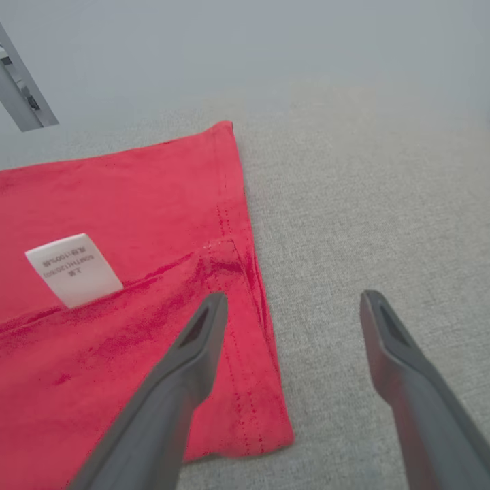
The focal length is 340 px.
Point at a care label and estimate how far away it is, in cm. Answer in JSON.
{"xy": [73, 269], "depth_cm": 14.1}
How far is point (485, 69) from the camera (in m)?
0.689
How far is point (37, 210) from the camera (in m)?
0.221
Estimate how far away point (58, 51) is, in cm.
55.4
